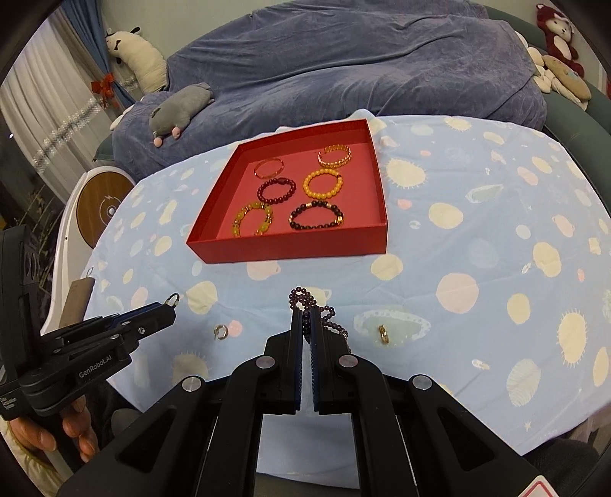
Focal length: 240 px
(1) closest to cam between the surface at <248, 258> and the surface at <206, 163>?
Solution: surface at <248, 258>
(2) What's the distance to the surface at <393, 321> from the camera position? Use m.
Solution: 0.208
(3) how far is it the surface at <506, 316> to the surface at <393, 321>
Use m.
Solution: 0.125
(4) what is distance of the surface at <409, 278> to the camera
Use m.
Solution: 0.226
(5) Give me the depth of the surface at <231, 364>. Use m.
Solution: 0.224
